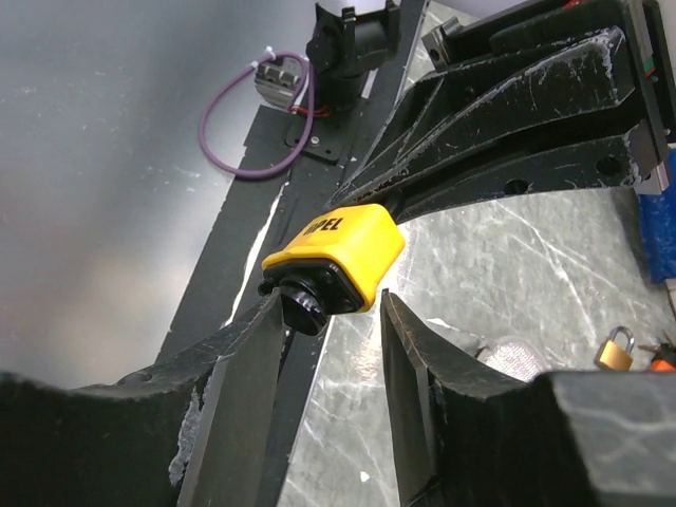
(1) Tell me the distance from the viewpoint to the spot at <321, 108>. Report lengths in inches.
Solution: 21 inches
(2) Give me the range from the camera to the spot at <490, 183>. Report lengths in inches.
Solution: 7 inches
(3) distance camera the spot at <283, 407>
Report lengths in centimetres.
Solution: 41 centimetres
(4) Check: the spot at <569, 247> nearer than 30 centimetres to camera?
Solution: No
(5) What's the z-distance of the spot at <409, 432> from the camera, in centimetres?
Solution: 8 centimetres
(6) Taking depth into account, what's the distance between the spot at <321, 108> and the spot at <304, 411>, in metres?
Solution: 0.36 metres
